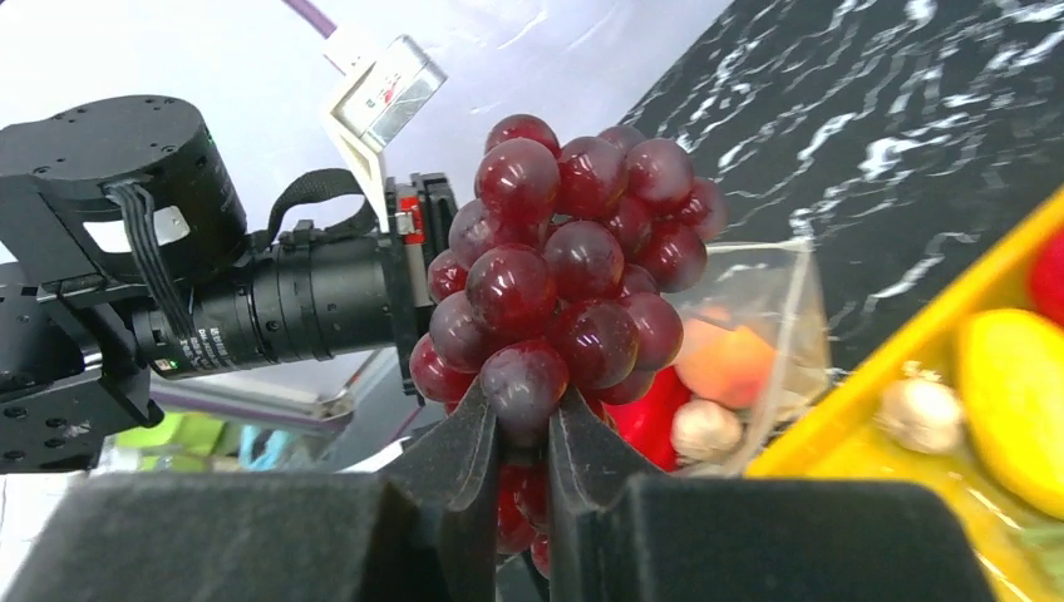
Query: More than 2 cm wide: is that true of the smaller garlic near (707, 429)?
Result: yes
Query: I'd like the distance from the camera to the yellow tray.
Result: 38.3 cm
